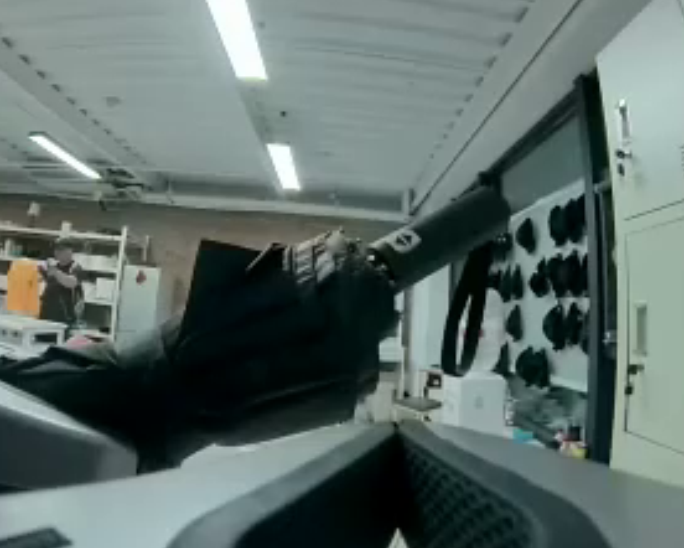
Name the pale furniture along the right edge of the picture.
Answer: metal lockers
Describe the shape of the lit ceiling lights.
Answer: They are long, narrow rectangles.
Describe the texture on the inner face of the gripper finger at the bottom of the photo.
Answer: a grid of small raised bumps
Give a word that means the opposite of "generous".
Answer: "Stingy" is an opposite of "generous".
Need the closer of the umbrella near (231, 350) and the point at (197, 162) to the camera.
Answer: umbrella near (231, 350)
